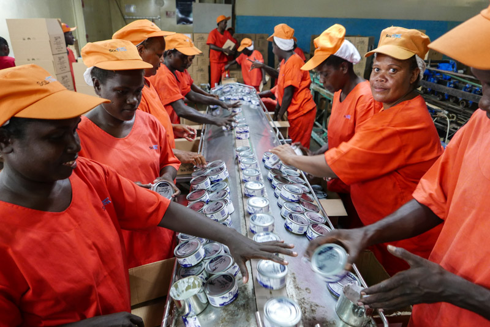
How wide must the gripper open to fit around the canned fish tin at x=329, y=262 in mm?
90 mm
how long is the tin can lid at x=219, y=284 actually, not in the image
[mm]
77 mm
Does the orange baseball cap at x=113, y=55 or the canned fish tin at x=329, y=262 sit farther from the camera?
the orange baseball cap
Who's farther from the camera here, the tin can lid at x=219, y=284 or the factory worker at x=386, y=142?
the factory worker
